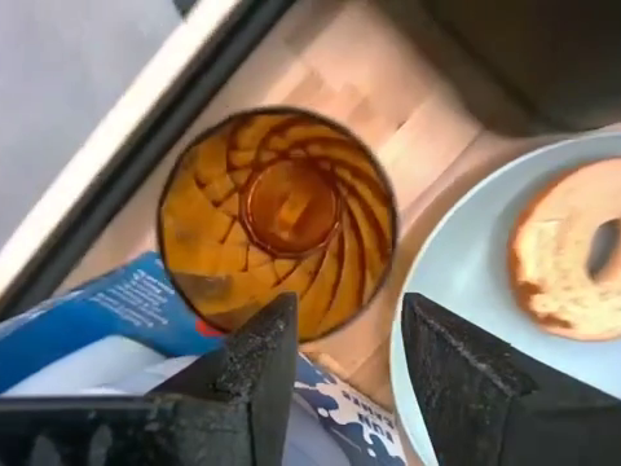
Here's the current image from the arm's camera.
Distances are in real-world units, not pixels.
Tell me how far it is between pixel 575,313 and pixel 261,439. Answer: 22.4 centimeters.
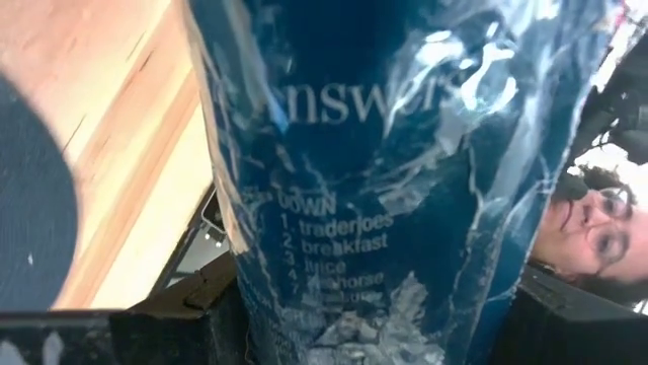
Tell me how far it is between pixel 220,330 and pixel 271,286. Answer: 1.6 centimeters.
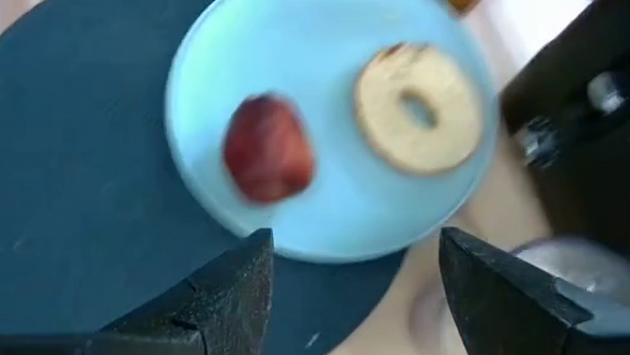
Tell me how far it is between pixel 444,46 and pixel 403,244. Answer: 18.3 centimeters.
